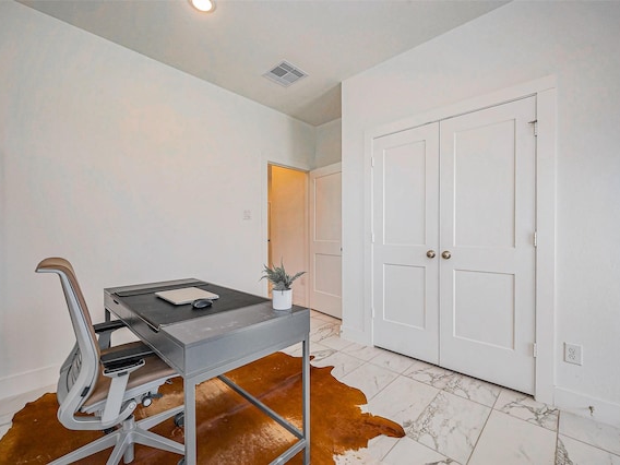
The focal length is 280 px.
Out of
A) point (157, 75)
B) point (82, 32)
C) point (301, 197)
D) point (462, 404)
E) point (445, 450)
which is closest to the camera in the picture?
point (445, 450)

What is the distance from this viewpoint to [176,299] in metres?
1.55

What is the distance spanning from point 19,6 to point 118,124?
3.01 feet

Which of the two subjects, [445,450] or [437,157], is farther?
[437,157]

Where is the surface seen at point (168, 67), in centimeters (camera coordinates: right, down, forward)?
(-138, -161, 274)

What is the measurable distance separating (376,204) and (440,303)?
106 cm

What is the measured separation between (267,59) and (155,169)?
1476 mm

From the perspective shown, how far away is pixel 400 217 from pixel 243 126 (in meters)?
2.10

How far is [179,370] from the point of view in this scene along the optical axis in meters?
1.01

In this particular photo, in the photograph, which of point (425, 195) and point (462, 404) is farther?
point (425, 195)

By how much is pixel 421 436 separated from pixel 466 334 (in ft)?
3.21

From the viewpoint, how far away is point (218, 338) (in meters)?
1.07

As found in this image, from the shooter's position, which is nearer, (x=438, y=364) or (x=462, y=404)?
(x=462, y=404)

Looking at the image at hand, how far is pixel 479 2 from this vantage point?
2.04 meters

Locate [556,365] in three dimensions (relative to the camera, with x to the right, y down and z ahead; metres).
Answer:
(1.63, 0.88, 1.91)

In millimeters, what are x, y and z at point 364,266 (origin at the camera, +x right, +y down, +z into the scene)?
(546, 346, 2884)

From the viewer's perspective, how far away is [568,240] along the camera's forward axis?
73.8 inches

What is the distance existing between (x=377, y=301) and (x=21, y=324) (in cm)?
286

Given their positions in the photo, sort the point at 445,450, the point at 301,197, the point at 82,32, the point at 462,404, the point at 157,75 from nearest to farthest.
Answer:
the point at 445,450, the point at 462,404, the point at 82,32, the point at 157,75, the point at 301,197

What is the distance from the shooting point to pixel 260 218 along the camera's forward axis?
3535mm

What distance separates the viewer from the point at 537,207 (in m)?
1.96

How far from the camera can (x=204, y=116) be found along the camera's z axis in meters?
3.02

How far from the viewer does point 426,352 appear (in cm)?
250
